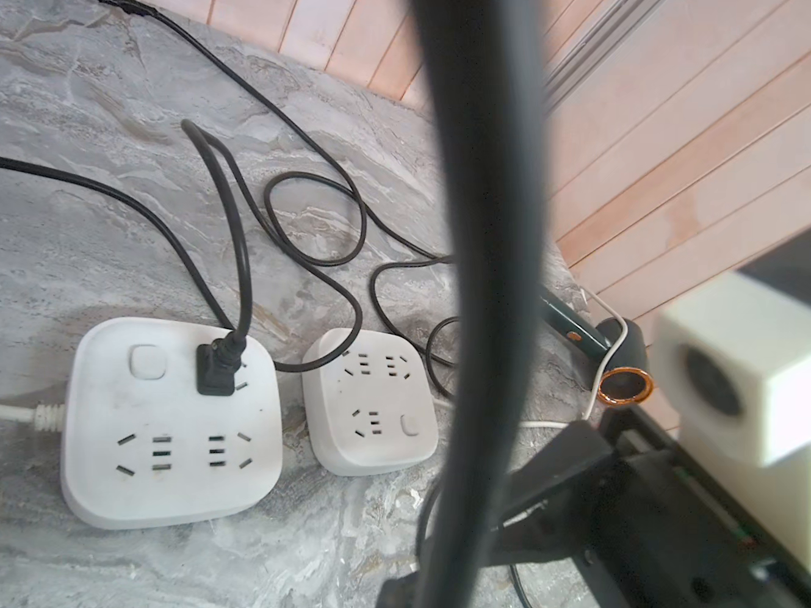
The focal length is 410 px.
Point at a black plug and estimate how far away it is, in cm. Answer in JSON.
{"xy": [219, 357], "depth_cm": 20.5}
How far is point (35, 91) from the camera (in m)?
0.25
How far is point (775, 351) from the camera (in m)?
0.08
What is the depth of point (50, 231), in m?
0.23
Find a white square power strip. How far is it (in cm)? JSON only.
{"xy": [170, 456], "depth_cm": 19.7}
